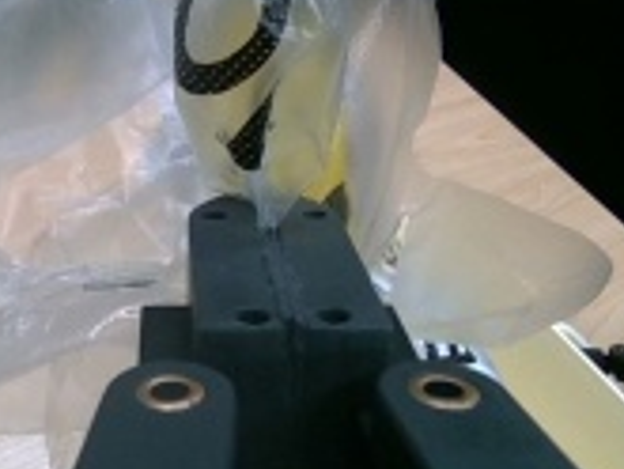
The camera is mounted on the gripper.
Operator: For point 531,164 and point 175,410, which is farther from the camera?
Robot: point 531,164
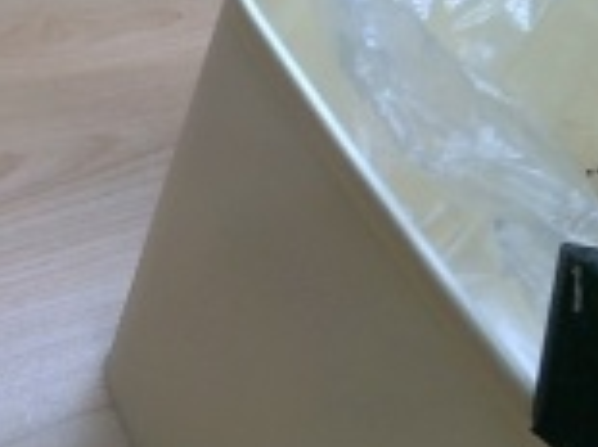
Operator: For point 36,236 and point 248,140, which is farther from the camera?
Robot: point 36,236
